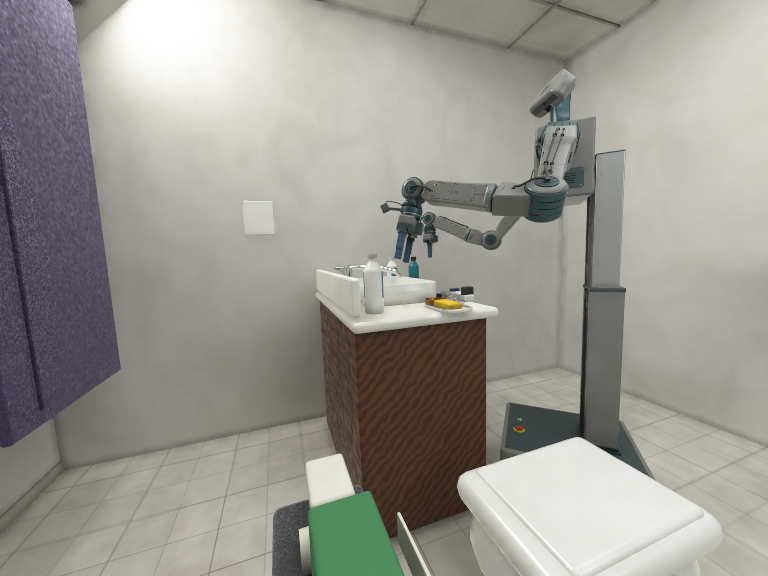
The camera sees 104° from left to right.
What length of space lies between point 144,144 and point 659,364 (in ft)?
11.060

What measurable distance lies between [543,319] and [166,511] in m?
2.775

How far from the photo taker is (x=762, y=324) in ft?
5.126

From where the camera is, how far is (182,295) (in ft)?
5.579

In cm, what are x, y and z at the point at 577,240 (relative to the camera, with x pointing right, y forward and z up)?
(160.1, 248.7, 39.3)

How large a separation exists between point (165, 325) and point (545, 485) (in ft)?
6.230

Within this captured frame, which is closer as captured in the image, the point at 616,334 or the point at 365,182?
the point at 616,334

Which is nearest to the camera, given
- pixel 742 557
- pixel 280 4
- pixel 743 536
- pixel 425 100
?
pixel 742 557

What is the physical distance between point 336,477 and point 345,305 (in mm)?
562

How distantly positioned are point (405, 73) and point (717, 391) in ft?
8.948

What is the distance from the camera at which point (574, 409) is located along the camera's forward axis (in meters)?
2.017

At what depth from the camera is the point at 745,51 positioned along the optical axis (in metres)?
1.552

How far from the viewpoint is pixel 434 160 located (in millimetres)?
2145

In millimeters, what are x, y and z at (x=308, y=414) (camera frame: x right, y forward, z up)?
(-503, 2004, -843)

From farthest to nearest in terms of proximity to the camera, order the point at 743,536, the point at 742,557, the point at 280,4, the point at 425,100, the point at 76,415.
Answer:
the point at 425,100 → the point at 280,4 → the point at 76,415 → the point at 743,536 → the point at 742,557

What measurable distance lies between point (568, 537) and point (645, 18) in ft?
9.605

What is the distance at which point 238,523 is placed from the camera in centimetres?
123.5

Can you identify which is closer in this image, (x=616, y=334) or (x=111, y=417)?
(x=616, y=334)

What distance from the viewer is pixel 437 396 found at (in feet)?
3.773

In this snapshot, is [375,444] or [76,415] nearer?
[375,444]

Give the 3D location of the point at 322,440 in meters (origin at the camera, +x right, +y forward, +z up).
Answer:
(-0.363, 1.775, -0.900)

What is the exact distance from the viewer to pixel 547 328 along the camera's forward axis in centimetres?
265.3

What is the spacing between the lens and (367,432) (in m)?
1.065
